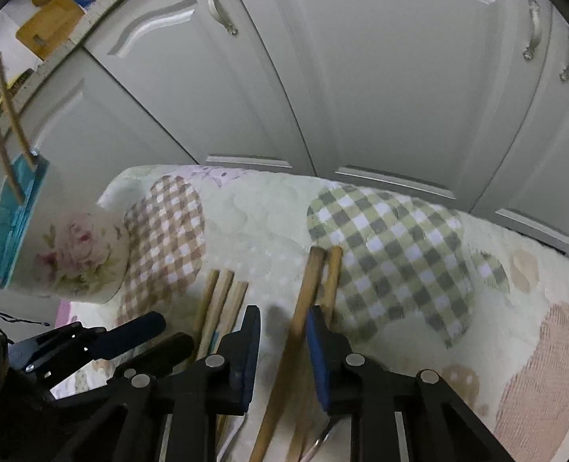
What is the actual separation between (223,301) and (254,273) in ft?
0.091

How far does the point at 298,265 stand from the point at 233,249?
0.047 metres

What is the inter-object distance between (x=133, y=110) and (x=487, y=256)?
80.4cm

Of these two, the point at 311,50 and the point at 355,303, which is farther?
the point at 311,50

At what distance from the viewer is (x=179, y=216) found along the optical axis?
0.621 feet

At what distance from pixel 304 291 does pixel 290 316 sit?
0.016m

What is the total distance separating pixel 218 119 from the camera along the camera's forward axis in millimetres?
570

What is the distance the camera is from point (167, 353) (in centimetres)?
11.6

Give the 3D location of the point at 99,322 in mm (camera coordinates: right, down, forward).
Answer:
(-186, 87, 182)

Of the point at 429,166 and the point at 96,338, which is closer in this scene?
the point at 96,338

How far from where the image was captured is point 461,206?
1.700 feet

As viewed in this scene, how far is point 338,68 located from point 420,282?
0.366 metres

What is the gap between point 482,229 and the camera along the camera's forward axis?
11.3cm

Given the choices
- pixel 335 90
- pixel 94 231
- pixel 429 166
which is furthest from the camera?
pixel 429 166

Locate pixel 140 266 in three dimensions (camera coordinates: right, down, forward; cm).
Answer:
(-12.6, 2.9, 18.6)

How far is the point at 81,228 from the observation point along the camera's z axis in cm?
14.5

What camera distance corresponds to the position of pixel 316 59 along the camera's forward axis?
12.92 inches

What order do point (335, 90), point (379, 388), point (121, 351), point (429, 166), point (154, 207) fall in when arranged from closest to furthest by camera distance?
point (379, 388) < point (121, 351) < point (154, 207) < point (335, 90) < point (429, 166)

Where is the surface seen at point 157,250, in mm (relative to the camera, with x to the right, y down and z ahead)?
(-106, 14, 186)

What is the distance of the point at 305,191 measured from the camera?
16.1cm

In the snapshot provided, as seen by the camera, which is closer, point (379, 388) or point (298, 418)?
point (379, 388)

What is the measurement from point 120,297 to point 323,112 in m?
0.458

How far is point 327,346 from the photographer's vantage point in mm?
83
